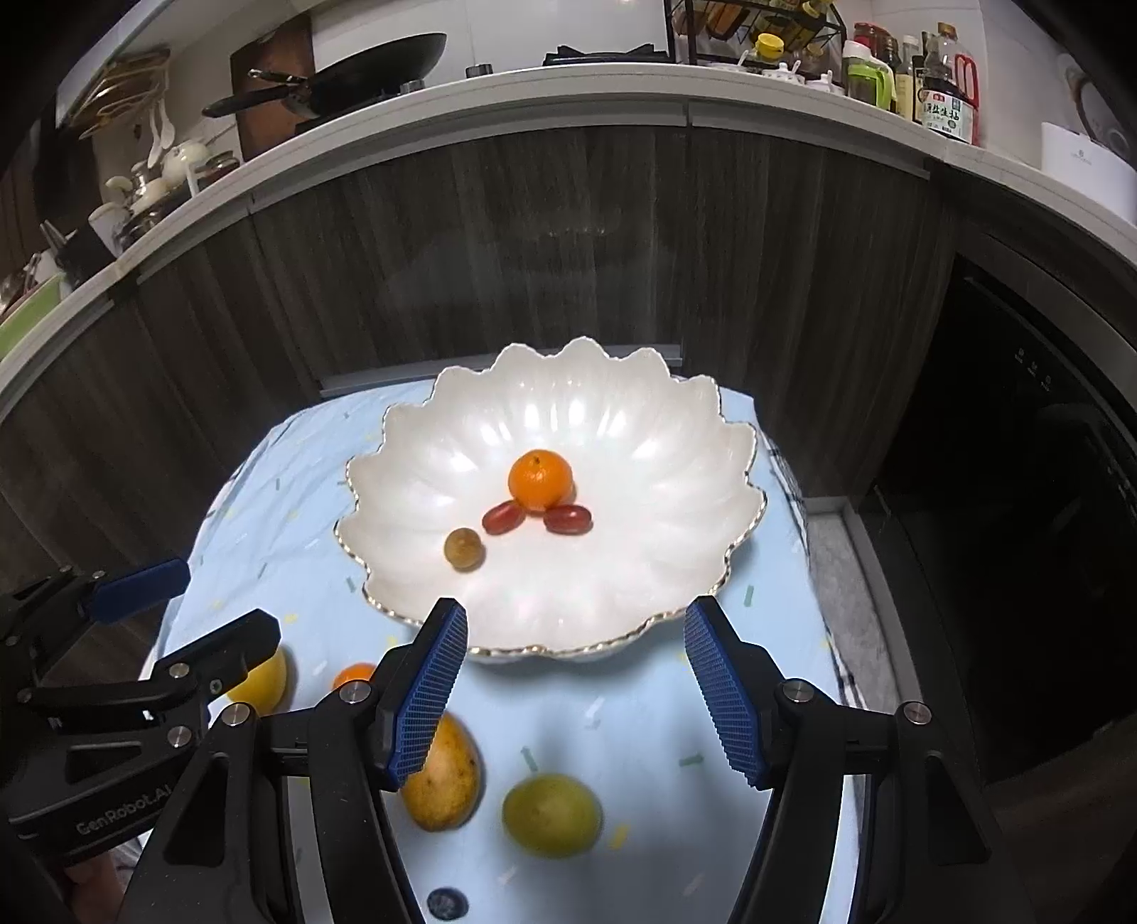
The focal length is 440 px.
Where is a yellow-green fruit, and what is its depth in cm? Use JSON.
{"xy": [551, 813], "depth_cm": 15.6}
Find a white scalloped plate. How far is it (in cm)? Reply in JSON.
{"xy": [661, 473], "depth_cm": 33.3}
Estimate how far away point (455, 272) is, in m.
0.50
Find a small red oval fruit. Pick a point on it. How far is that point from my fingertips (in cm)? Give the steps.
Where the fingertips would meet: pixel (578, 609), depth: about 12.9 cm
Small red oval fruit: pixel (570, 521), depth: about 30.1 cm
Ahead = object depth - fingertip depth = 30.1 - 12.9 = 17.2 cm
Right of the fingertips: about -0.4 cm
Down from the fingertips: about -1.4 cm
Total distance = sqrt(ahead^2 + right^2 + down^2) = sqrt(17.2^2 + (-0.4)^2 + (-1.4)^2) = 17.3 cm
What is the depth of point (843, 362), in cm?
57.2
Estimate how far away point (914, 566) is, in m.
0.57
